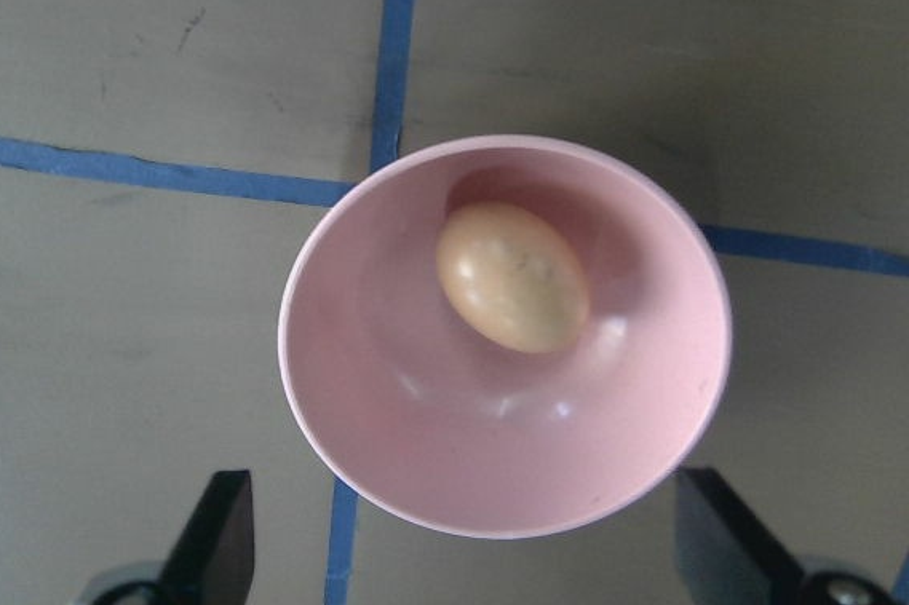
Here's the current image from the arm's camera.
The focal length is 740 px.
Does a 20 cm opening suffice to grasp the pink bowl at (412, 447) across its width?
Answer:
yes
Does a 8 cm opening suffice to grasp the egg at (513, 275) across its width?
Answer:
yes
